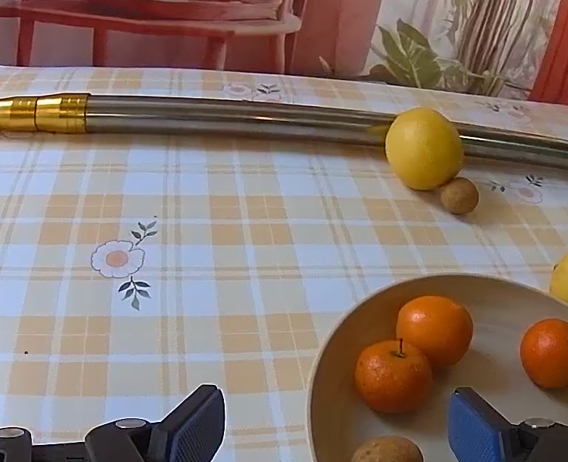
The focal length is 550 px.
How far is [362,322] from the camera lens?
262mm

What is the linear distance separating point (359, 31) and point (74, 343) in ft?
2.265

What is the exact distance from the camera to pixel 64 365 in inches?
9.79

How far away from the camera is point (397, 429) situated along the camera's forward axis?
9.42 inches

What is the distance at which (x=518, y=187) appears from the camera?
0.435 m

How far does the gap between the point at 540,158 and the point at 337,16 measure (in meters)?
0.451

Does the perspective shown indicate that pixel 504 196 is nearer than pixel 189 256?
No

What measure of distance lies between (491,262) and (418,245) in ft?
0.172

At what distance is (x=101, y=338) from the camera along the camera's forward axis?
265 mm

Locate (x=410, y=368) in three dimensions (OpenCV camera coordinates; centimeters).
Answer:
(5.5, 6.1, 23.6)

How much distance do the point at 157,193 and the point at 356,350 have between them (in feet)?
0.582

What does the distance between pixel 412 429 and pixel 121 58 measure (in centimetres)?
73.7

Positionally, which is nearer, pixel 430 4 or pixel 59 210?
pixel 59 210

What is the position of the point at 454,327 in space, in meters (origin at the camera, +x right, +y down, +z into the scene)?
(0.082, 0.046, 0.257)

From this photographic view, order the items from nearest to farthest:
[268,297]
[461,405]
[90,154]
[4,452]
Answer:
[4,452] < [461,405] < [268,297] < [90,154]

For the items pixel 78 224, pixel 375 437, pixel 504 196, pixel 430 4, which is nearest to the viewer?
pixel 375 437

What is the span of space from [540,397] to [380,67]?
0.681 m

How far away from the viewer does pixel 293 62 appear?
2.747ft

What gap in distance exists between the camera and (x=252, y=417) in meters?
0.243

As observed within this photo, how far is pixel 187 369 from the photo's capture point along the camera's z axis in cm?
25.9

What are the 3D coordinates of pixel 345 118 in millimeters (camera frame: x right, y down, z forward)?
(47, -88, 424)

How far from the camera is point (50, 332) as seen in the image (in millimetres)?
262

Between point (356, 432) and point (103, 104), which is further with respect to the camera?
point (103, 104)
